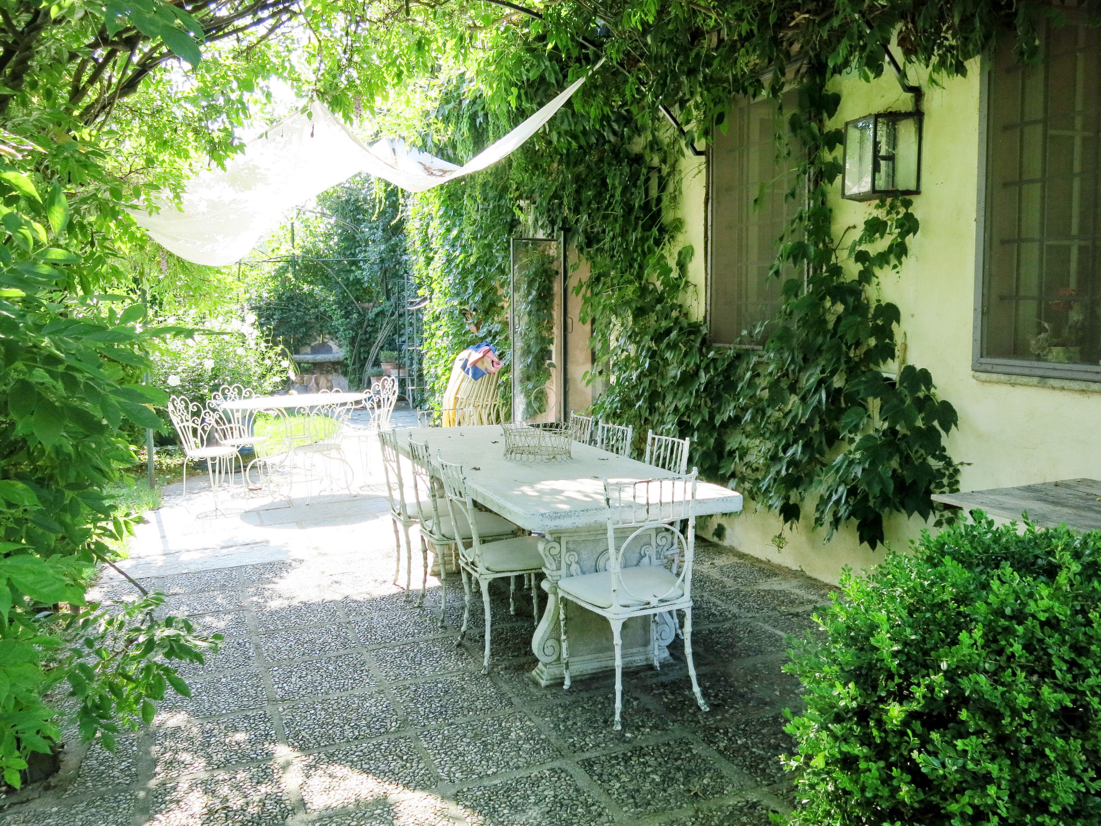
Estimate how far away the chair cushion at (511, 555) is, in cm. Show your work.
Edge pixels: (480, 558), (539, 553)
Real span: about 26.4 cm
Span in pixels = sqrt((539 - 480)^2 + (558 - 553)^2) = 59 px
Focal length: about 850 px
Distance = focal length * real span / span in pixels = 850 * 26.4 / 59 = 380.3 cm
